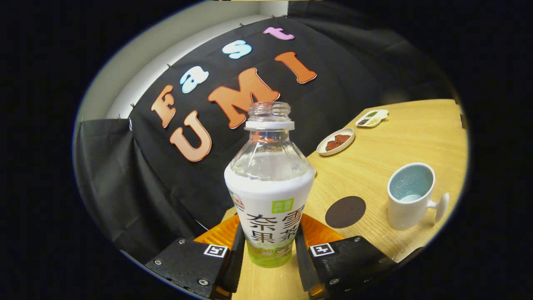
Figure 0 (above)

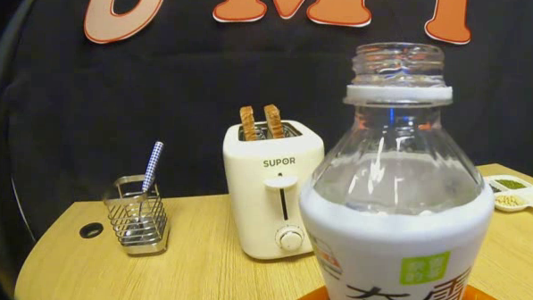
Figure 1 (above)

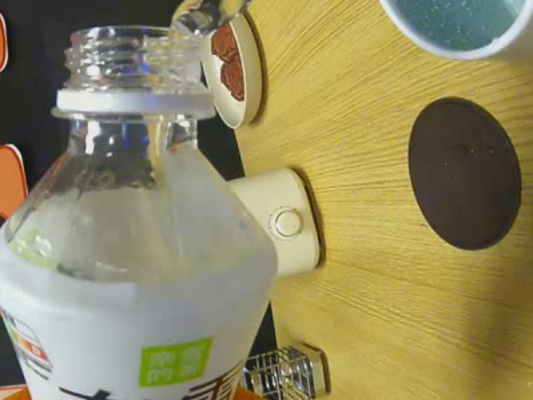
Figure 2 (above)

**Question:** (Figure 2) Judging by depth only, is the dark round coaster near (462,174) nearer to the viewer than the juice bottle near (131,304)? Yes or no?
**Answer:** no

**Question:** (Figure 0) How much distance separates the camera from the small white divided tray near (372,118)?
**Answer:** The depth is 51.8 cm.

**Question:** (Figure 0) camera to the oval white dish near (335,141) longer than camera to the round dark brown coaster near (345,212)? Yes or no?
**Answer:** yes

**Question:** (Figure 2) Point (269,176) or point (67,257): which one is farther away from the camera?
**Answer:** Point (269,176), it's more distant.

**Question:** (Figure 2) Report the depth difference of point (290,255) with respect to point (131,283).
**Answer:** Just about 37.5 cm.

